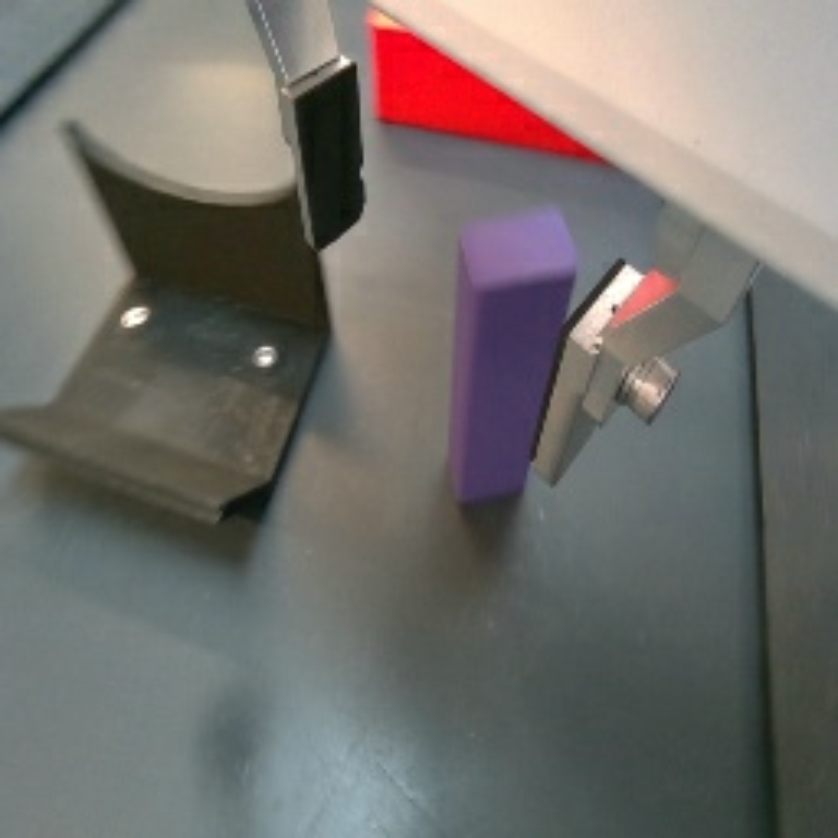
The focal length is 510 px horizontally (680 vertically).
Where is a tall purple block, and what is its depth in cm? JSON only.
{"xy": [515, 273], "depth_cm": 14.6}
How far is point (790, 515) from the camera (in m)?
0.203
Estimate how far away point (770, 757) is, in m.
0.178
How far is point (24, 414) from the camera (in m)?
0.223
